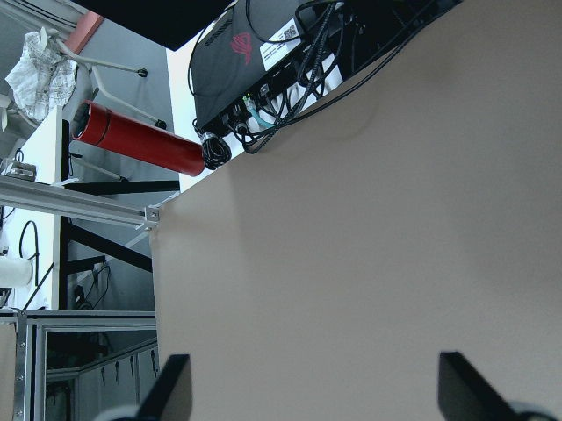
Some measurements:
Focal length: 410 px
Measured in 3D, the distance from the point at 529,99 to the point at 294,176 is 27.5 cm.
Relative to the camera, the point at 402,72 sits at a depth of 46.4 cm.
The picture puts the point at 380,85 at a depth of 47.9 cm.
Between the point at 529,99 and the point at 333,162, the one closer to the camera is the point at 529,99.
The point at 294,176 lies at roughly 54.0 cm from the camera.
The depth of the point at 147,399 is 11.1 cm.
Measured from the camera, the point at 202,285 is 61.3 cm away.
